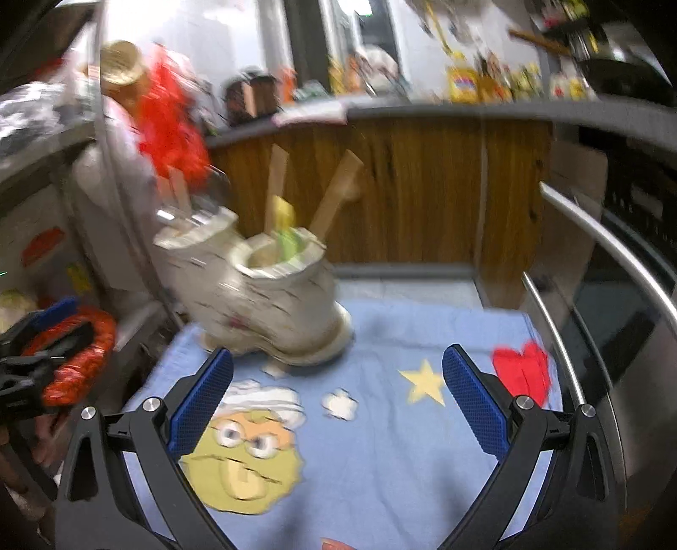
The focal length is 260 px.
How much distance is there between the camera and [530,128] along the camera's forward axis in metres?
0.40

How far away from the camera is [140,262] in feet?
1.44

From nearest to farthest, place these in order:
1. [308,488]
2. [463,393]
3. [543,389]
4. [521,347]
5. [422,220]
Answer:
[463,393] → [308,488] → [543,389] → [521,347] → [422,220]

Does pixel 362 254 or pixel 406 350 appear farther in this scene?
pixel 362 254

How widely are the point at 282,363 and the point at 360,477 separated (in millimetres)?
146

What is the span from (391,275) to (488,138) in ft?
2.41

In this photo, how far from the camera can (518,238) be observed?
1.921 ft

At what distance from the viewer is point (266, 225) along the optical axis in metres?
1.18

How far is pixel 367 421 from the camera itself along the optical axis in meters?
0.20

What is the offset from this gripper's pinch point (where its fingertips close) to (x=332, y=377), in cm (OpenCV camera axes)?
(-0.4, 6.1, 11.4)

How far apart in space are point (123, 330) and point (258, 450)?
0.45 meters

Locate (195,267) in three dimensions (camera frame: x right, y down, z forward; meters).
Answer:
(-0.125, -0.009, 0.208)

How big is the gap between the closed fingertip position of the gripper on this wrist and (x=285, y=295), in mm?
90

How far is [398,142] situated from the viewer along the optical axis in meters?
0.85

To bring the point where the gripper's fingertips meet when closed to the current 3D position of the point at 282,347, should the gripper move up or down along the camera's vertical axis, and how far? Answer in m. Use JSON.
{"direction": "down", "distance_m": 0.031}

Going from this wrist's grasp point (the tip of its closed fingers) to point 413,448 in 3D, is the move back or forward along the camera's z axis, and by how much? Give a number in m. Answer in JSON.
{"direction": "forward", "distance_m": 0.038}

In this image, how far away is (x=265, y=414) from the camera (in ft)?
0.70

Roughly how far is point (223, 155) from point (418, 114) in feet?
2.76

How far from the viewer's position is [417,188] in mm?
930

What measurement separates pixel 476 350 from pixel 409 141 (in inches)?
33.14

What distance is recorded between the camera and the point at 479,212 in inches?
36.09

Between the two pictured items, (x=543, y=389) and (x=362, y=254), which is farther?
(x=362, y=254)

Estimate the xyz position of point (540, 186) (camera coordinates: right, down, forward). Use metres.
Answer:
(0.459, -0.203, 0.420)

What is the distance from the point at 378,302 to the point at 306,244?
13.0 centimetres

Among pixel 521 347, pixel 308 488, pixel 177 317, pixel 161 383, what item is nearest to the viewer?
pixel 308 488

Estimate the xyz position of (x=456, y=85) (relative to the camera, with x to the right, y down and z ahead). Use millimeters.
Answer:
(592, -940, 913)

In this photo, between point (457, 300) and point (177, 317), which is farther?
point (457, 300)
